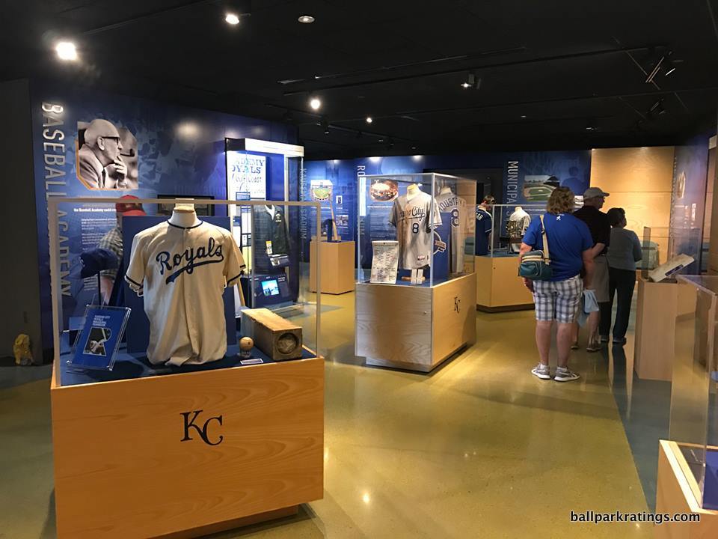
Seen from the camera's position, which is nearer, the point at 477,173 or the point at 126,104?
the point at 126,104

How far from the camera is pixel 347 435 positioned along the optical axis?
3732 mm

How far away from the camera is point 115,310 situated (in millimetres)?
2432

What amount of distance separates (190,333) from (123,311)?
298 millimetres

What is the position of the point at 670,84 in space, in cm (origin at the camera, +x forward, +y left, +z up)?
(618, -345, 204)

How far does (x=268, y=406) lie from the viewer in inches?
102

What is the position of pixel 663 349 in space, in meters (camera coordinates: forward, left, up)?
(4.89, -2.67, -0.70)

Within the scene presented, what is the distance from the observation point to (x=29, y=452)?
11.3 feet

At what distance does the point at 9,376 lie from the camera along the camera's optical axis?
4.98 m

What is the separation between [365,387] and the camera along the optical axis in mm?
4715

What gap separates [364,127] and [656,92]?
15.1ft

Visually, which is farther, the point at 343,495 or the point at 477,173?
the point at 477,173

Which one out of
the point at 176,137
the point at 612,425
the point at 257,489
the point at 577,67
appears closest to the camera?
the point at 257,489

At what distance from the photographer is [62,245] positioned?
527 centimetres

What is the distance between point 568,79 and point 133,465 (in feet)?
18.5

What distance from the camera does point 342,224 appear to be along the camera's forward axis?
1323 centimetres

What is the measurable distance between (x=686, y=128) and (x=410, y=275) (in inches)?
277

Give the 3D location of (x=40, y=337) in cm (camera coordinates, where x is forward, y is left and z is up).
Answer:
(537, 307, -65)

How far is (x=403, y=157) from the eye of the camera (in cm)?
1296

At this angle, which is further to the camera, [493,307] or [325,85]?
[493,307]

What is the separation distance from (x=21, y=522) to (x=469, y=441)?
253cm

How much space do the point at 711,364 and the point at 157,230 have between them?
213 centimetres

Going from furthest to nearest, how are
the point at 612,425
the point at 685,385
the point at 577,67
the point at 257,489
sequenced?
1. the point at 577,67
2. the point at 612,425
3. the point at 257,489
4. the point at 685,385
